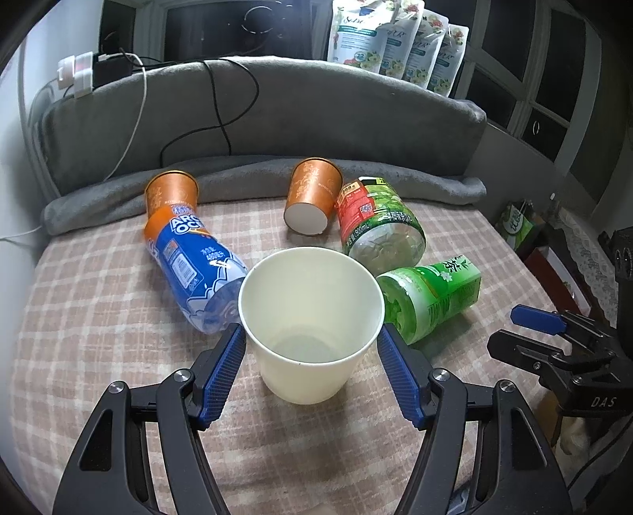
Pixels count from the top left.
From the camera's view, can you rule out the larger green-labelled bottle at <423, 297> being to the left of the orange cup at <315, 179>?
Yes
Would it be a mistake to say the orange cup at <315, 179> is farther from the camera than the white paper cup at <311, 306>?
No
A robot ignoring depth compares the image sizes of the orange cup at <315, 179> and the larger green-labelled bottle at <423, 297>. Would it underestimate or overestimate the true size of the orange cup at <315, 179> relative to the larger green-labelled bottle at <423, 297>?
Underestimate
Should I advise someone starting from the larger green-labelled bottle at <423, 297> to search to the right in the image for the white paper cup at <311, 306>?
No
